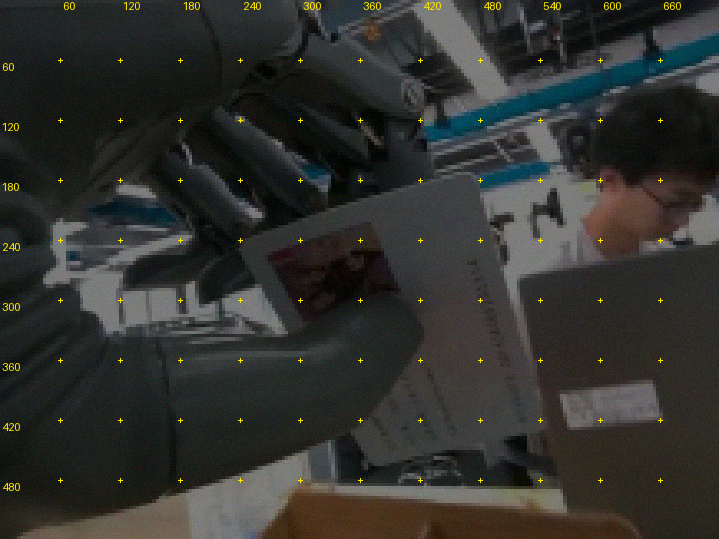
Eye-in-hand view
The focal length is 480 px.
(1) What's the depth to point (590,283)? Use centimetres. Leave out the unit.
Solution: 30.2
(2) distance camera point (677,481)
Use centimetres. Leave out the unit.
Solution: 29.6
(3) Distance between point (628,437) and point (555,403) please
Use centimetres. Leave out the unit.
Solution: 5.1
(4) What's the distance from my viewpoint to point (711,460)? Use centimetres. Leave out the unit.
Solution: 28.9
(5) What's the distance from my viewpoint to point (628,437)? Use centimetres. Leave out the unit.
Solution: 30.3
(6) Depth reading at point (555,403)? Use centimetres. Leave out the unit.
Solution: 31.6
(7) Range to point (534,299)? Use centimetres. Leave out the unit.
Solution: 31.4
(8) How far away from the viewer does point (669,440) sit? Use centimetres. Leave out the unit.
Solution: 29.5
